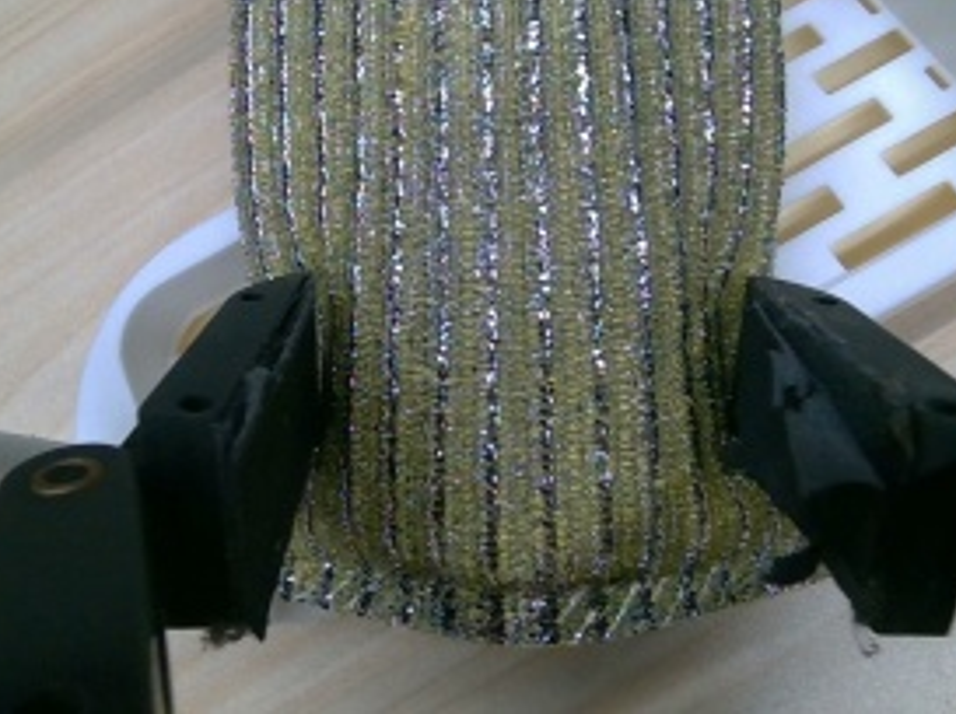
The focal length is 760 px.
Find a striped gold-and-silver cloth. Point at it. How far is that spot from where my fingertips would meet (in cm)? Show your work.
Where the fingertips would meet: at (531, 337), depth ≈ 11.2 cm
Striped gold-and-silver cloth: at (509, 36), depth ≈ 9.7 cm
Forward = object depth - fingertip depth = 9.7 - 11.2 = -1.5 cm
Right of the fingertips ≈ -0.4 cm
Down from the fingertips ≈ -4.0 cm
Distance = sqrt(forward^2 + right^2 + down^2) = sqrt((-1.5)^2 + (-0.4)^2 + (-4.0)^2) = 4.3 cm
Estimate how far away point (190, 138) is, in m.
0.163
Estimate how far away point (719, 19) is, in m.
0.099
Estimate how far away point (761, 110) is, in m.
0.099
